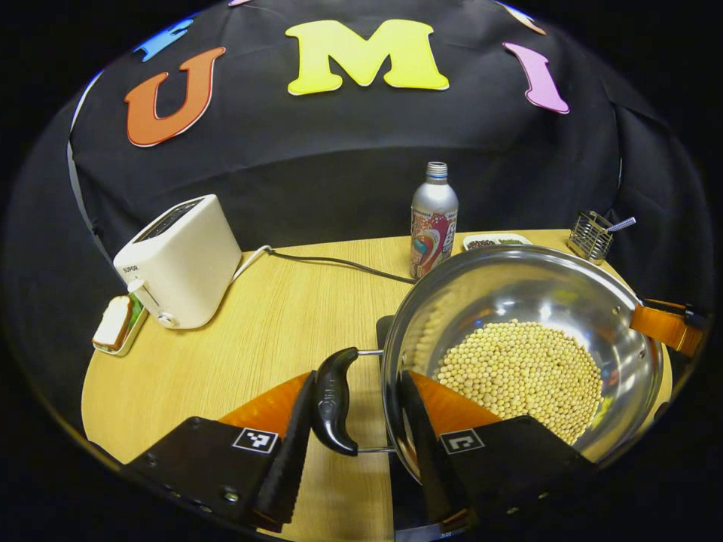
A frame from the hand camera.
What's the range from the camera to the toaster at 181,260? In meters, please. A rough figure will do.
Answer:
0.25
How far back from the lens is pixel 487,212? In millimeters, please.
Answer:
546
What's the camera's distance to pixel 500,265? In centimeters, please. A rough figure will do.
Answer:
21
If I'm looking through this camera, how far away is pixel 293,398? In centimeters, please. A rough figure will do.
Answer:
11
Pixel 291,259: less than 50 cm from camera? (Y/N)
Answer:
Y.
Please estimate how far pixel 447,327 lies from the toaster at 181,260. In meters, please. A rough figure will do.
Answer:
0.33
